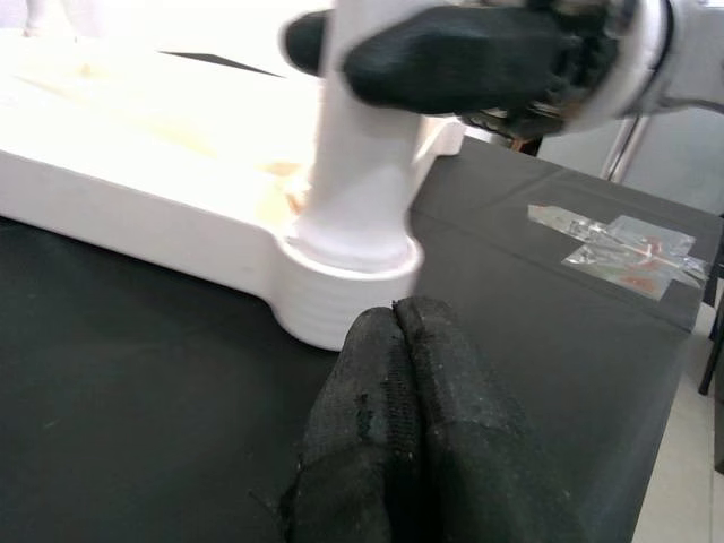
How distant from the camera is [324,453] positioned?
6.0 centimetres

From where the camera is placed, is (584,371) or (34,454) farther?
(584,371)

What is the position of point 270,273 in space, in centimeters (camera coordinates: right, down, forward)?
(-4.3, 0.1, 21.0)

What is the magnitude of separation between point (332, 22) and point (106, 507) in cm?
16.6

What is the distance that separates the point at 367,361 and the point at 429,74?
8.8 cm

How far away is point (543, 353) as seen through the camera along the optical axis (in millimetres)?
231

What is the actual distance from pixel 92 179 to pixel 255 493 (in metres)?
0.166

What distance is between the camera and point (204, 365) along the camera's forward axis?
0.186 meters

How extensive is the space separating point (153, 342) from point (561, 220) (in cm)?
35.3

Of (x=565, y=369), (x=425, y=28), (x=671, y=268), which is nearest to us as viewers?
(x=425, y=28)

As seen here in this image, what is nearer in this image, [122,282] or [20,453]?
[20,453]

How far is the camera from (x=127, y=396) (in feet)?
0.551

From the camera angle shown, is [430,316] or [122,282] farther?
[122,282]

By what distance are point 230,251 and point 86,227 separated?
0.085m

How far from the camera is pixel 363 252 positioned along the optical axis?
0.617ft

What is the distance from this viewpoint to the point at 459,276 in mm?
292

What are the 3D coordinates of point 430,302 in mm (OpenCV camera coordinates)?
(13, 6, 91)

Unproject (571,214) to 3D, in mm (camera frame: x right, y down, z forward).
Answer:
(194, -53, 429)

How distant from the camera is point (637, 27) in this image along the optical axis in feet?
0.523

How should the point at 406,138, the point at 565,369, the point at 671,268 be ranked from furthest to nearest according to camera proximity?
the point at 671,268
the point at 565,369
the point at 406,138

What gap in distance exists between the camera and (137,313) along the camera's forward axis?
0.207 m

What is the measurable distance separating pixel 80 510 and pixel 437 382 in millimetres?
125

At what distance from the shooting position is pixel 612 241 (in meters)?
0.381
